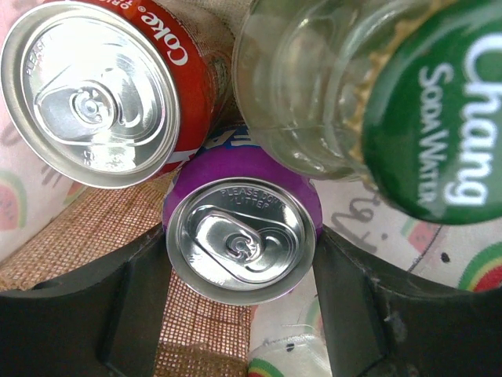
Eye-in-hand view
Give the horizontal offset in the image from the fingertips to the purple can. I need it in millimeters. No need to be exact. Say it as you would aloud.
=> right: one millimetre
Let me know the depth of the purple can. I need it in millimeters. No need to be exact. Say it as you would aloud.
=> one hundred fifteen millimetres
